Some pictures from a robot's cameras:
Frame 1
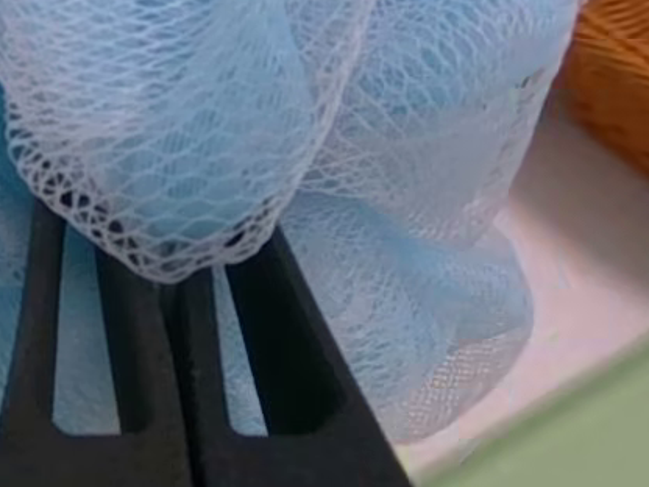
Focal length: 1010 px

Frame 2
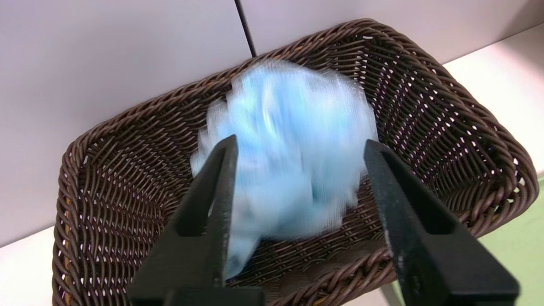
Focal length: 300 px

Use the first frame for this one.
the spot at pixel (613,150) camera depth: 54 cm.
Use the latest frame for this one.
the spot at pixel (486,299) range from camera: 7 cm.
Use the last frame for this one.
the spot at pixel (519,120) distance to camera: 29 cm.
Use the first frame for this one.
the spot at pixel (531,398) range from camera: 45 cm.
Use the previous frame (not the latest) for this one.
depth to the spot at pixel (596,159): 54 cm.
